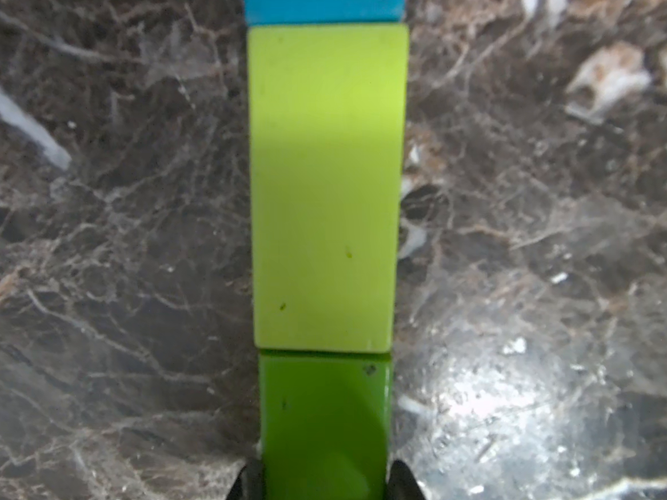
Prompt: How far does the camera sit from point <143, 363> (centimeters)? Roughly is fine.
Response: Its depth is about 10 centimeters.

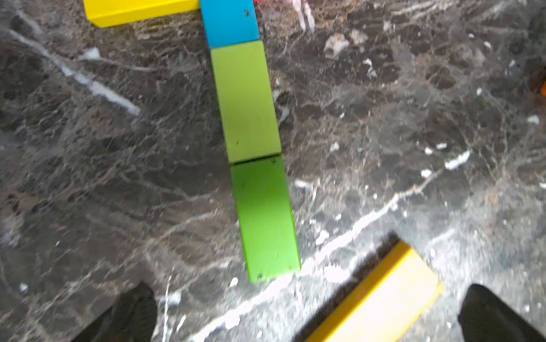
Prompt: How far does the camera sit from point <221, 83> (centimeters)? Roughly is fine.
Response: Its depth is about 17 centimeters.

